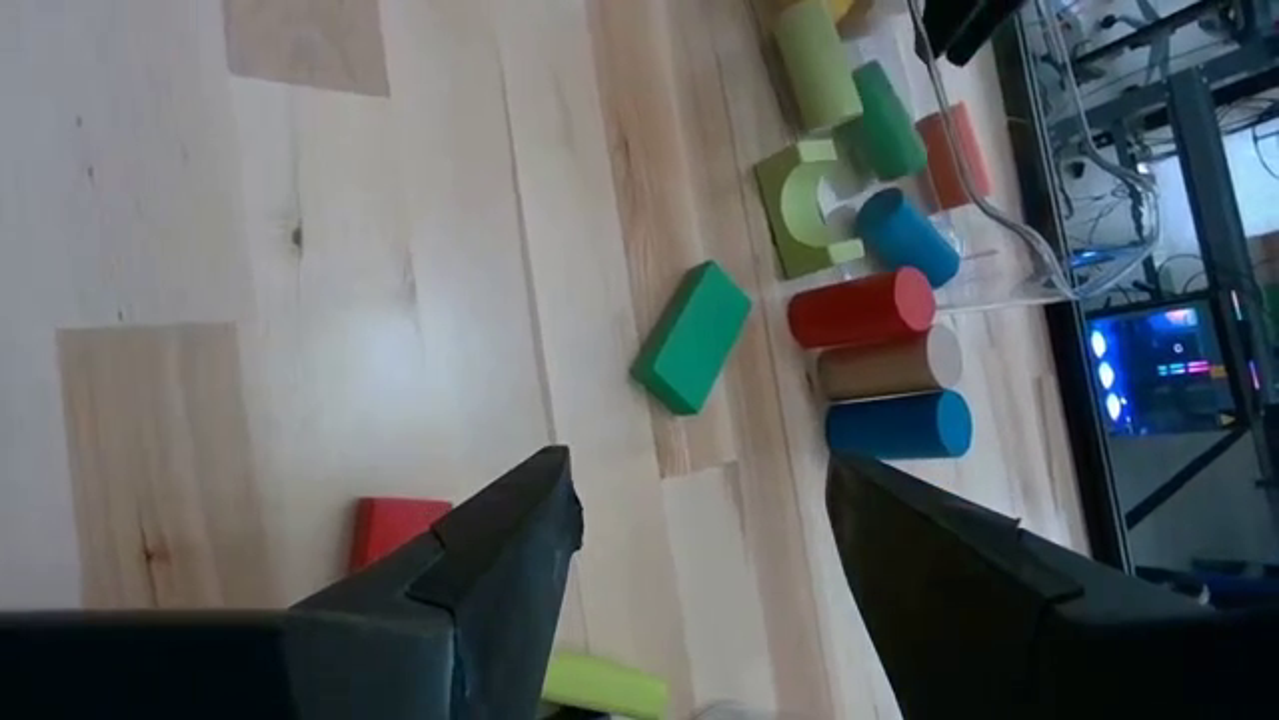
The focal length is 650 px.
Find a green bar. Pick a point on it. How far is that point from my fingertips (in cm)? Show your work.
Where the fingertips would meet: at (714, 473), depth ≈ 10.9 cm
Green bar: at (692, 335), depth ≈ 26.3 cm
Forward = object depth - fingertip depth = 26.3 - 10.9 = 15.4 cm
Right of the fingertips ≈ 0.6 cm
Down from the fingertips ≈ -3.0 cm
Total distance = sqrt(forward^2 + right^2 + down^2) = sqrt(15.4^2 + 0.6^2 + (-3.0)^2) = 15.7 cm
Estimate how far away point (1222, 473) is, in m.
3.611
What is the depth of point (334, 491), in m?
0.189
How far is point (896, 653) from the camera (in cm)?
8.6
